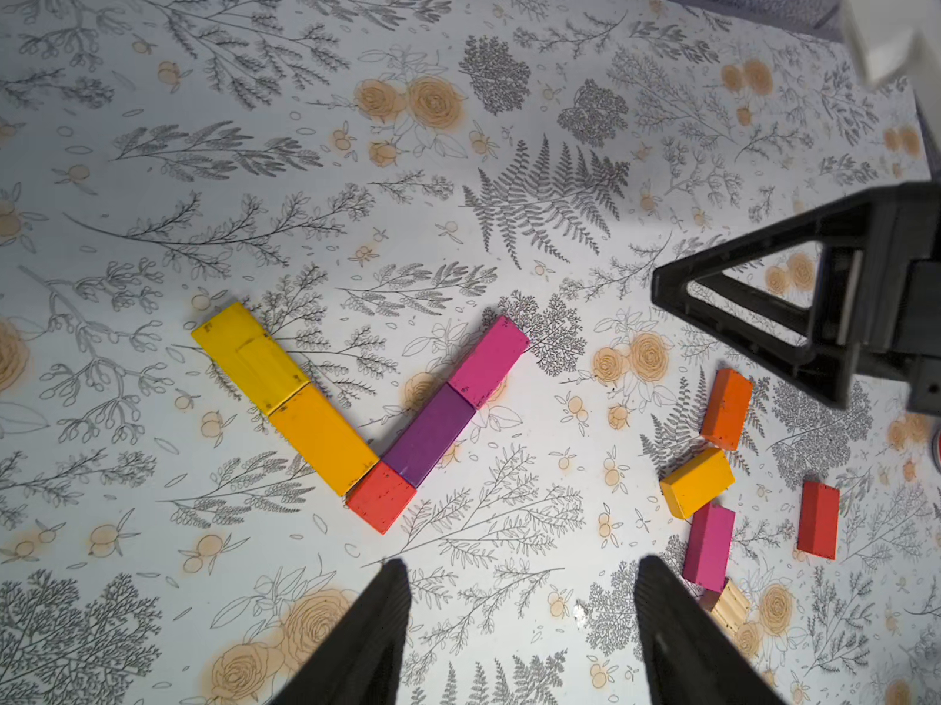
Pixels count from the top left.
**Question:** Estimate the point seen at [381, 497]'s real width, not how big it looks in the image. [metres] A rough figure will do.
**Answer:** about 0.03 metres

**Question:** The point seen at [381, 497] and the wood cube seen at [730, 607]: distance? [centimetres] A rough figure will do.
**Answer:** about 28 centimetres

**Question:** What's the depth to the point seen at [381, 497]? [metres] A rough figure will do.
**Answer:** about 0.24 metres

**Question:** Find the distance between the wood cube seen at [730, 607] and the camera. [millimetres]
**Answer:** about 316 millimetres

